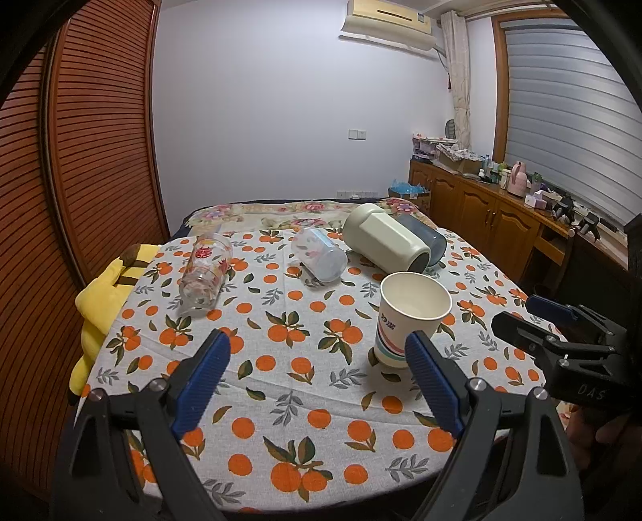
### To pan the camera from the frosted plastic cup near (326, 261) toward the yellow plush toy near (112, 295), which way should it turn, left or right?
(a) right
(b) left
b

### If this photo were rotated 180 degrees, would the yellow plush toy near (112, 295) end up left of centre?
(a) yes
(b) no
b

